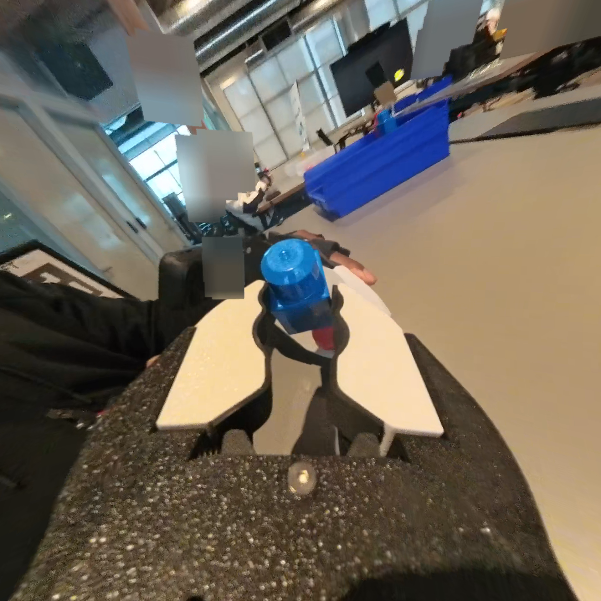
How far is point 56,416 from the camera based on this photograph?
242mm

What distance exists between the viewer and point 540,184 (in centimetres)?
29.7

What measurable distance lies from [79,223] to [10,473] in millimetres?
2849

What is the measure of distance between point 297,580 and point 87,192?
3551mm

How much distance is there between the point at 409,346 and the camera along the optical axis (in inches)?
3.33

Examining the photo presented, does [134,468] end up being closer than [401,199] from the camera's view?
Yes

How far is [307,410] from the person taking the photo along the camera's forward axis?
207 mm

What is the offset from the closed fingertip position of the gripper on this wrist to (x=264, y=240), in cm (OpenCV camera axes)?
(-3.3, -4.5, 9.0)

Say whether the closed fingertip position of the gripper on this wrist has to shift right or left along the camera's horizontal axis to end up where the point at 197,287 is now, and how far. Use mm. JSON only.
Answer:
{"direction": "left", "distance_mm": 79}

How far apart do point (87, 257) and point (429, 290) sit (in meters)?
2.763

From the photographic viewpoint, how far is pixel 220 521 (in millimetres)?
43

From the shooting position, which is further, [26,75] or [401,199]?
[26,75]

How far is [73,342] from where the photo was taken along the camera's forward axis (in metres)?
0.303

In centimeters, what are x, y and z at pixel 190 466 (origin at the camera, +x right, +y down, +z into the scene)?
(-2.2, 3.3, 5.0)

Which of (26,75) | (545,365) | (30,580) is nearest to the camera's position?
(30,580)

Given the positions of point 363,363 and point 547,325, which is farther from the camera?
point 547,325

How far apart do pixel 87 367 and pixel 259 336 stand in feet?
1.062

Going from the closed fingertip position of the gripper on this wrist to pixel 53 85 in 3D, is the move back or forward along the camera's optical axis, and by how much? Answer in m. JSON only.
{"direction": "forward", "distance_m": 2.658}

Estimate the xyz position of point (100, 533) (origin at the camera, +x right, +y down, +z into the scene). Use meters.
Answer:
(-0.033, 0.038, 0.041)

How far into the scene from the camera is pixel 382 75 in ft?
9.820

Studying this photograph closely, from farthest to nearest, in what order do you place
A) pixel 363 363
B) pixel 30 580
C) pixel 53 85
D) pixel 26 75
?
pixel 53 85
pixel 26 75
pixel 363 363
pixel 30 580

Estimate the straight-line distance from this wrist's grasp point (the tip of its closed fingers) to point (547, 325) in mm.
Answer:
170

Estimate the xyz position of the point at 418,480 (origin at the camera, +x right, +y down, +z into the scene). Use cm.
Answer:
(2.2, 3.4, 4.8)

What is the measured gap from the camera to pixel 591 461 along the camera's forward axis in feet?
0.373

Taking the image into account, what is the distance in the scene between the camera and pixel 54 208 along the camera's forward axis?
211.4cm

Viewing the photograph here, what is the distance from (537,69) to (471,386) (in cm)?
292.1

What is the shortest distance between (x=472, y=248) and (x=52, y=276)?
94.1 centimetres
